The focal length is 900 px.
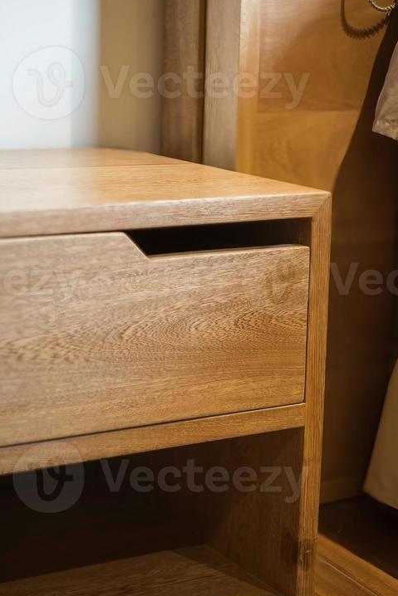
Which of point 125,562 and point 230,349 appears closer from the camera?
point 230,349

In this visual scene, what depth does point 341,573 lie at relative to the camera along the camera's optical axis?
110cm

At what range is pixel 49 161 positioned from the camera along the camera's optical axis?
1.08 m

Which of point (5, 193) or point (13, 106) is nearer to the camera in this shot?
point (5, 193)

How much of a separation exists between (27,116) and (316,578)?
0.70 meters

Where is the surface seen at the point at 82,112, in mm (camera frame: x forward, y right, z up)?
(1229, -160, 255)

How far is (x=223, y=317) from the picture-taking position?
2.81ft

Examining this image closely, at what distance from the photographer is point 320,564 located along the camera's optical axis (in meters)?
1.12

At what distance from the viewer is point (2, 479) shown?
1262 millimetres

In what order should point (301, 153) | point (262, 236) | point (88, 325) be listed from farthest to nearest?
point (301, 153), point (262, 236), point (88, 325)

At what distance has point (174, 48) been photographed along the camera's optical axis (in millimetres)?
1211

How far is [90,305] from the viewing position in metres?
0.80

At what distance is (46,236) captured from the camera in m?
0.77

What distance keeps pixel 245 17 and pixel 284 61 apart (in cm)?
8

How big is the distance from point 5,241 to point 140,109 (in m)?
0.55

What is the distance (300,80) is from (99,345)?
49 cm

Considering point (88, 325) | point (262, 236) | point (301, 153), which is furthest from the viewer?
point (301, 153)

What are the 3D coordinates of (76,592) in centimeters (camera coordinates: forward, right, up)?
(102, -14, -33)

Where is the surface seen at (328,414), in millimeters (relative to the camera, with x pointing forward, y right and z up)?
(1235, 179, -161)

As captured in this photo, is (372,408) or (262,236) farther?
(372,408)

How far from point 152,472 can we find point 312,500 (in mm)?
340

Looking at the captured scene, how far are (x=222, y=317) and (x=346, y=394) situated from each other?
0.44 m

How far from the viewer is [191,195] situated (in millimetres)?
841
